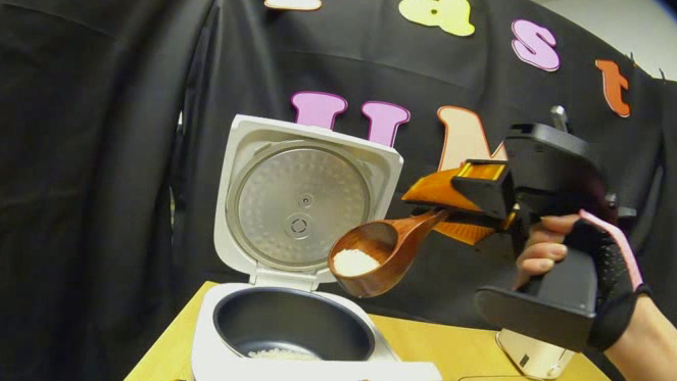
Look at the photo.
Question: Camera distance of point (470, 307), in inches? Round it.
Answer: About 33 in.

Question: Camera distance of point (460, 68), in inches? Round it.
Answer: About 33 in.

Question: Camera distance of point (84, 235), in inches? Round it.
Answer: About 21 in.

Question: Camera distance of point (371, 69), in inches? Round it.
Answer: About 33 in.

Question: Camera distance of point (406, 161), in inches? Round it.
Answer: About 33 in.

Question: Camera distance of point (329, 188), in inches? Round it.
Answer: About 17 in.

